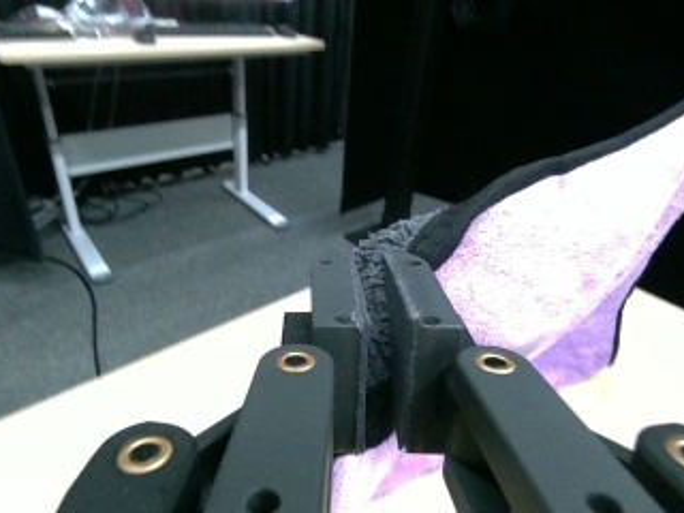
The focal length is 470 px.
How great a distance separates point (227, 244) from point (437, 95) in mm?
1069

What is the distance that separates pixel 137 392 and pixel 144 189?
212.7 centimetres

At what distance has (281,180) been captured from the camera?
2509 mm

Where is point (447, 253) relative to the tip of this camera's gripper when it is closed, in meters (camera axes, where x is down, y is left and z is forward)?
(-0.009, -0.031, 0.048)

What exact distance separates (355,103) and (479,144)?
0.550 meters

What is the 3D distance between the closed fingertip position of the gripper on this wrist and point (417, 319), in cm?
3.6

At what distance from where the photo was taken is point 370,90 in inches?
59.31

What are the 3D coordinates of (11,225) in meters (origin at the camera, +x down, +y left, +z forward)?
(-0.102, 1.083, 1.471)

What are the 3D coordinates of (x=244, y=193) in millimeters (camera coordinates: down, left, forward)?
(-303, 468, 2215)

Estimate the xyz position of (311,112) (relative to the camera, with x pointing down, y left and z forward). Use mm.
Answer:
(-892, 193, 2863)

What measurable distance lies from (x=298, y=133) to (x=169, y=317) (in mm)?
1694

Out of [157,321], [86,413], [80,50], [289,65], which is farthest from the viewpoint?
[289,65]

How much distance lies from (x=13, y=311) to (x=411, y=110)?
4.622 feet

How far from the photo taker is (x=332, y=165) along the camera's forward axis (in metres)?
2.774

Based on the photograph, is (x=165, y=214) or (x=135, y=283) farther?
(x=165, y=214)

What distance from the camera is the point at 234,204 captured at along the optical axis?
2238 millimetres

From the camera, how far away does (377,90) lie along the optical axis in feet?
4.917

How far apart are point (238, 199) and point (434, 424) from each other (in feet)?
7.506

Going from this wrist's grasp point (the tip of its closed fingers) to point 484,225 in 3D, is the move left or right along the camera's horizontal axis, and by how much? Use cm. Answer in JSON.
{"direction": "right", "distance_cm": 4.6}

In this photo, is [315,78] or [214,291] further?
[315,78]

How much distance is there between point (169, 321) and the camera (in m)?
1.502

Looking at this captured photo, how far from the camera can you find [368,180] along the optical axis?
5.500 feet

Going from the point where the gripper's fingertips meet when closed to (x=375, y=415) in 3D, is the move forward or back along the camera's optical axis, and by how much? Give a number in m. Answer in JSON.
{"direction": "back", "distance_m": 0.022}

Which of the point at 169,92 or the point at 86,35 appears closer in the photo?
the point at 86,35

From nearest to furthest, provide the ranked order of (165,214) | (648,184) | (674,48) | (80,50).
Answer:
(648,184), (674,48), (80,50), (165,214)

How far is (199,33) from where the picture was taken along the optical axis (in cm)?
168.9

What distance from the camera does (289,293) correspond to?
1.680m
